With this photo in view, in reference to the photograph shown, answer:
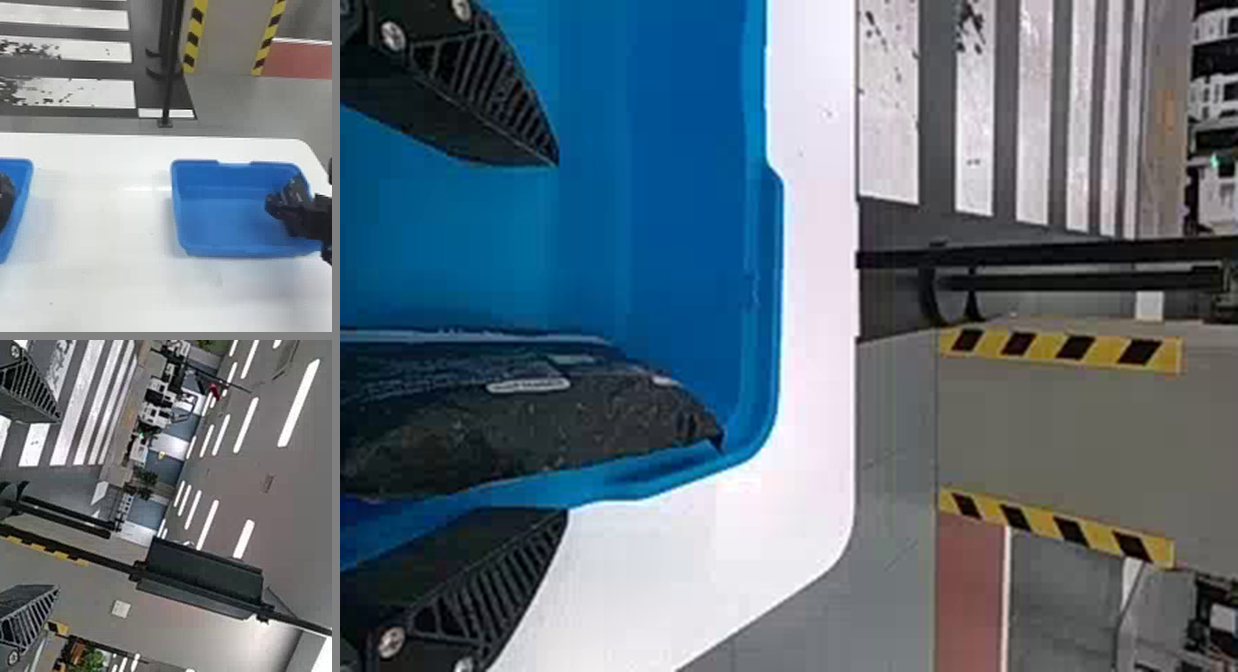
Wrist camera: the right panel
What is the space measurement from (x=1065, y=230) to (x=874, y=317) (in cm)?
223.6

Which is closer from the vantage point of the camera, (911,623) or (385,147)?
(385,147)

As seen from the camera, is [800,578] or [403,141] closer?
[403,141]

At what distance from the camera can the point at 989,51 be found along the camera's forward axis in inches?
101.74

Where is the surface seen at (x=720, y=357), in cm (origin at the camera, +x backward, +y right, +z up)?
(-25.9, -2.9, -0.9)

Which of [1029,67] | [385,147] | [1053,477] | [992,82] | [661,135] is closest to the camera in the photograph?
[385,147]

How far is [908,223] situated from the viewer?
6.864 feet

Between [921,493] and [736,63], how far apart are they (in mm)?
2225

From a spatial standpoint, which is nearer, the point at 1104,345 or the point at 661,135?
the point at 661,135

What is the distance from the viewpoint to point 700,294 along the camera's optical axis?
26.1 cm

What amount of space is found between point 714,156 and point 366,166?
12.5cm

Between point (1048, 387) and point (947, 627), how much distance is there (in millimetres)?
1152

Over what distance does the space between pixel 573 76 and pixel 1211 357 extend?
6.671 feet

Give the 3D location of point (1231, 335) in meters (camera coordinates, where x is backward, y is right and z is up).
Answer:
(-1.972, 1.427, 0.005)

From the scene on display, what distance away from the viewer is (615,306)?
0.27 meters

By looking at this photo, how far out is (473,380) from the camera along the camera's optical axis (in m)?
0.16

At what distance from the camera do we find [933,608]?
244.5 cm

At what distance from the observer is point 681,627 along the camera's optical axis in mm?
325

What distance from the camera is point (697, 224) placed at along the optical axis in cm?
26.1

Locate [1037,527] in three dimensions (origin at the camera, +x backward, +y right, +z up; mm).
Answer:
(-2138, 868, -674)

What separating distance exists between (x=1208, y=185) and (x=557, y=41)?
758.3 cm

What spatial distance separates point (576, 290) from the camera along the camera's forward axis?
0.864 ft

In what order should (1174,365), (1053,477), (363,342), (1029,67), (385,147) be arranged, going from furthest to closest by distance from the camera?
(1029,67) > (1053,477) > (1174,365) > (385,147) > (363,342)
